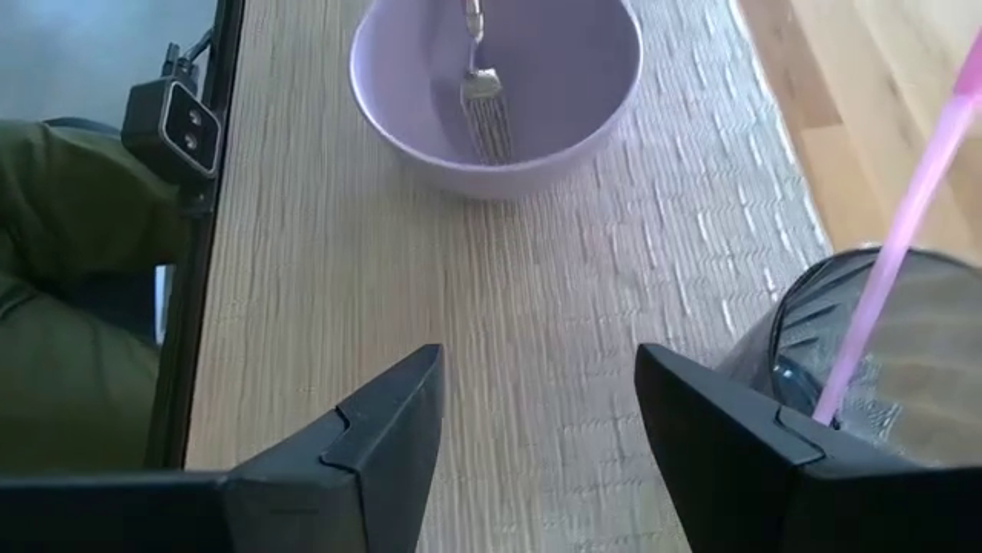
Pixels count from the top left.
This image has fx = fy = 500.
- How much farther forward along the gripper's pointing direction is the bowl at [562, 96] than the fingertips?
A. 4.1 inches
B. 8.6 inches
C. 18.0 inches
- B
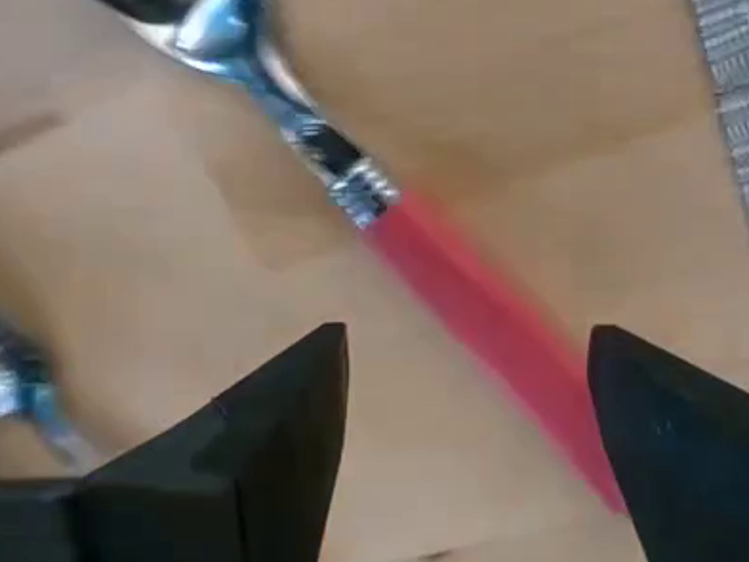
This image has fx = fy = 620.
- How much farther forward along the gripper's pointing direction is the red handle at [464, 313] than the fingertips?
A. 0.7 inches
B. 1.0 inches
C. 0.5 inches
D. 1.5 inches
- D
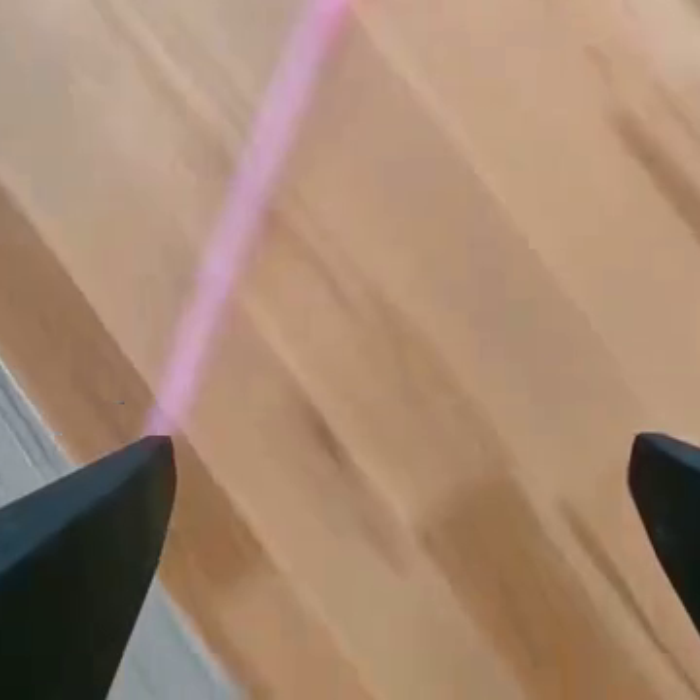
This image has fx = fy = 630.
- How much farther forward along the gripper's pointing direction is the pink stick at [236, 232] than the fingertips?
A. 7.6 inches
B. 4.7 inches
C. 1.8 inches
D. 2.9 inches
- B
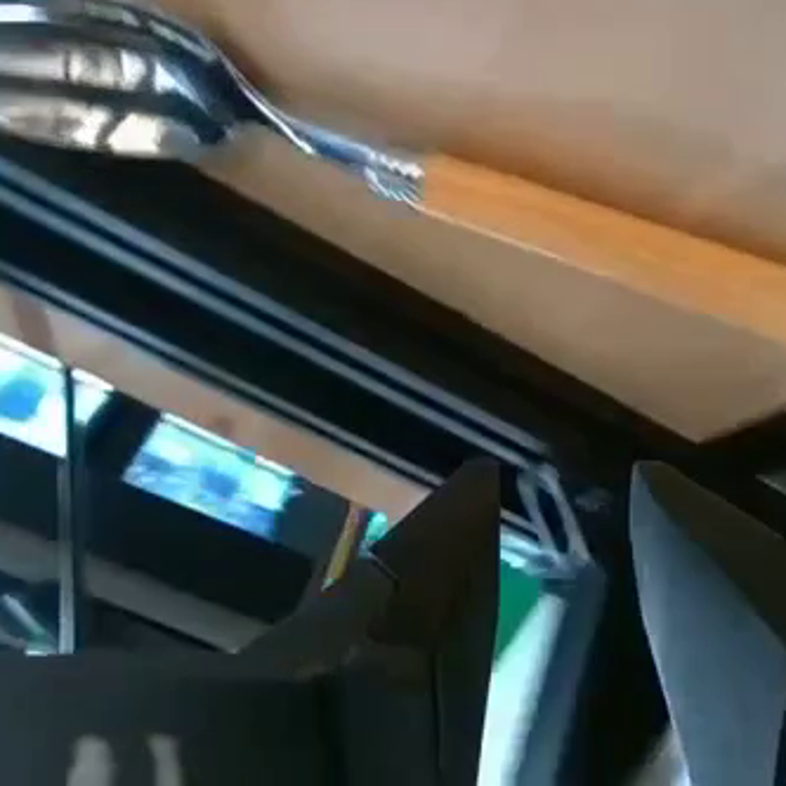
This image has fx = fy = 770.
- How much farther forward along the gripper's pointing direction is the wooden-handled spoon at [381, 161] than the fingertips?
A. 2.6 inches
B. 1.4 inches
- A
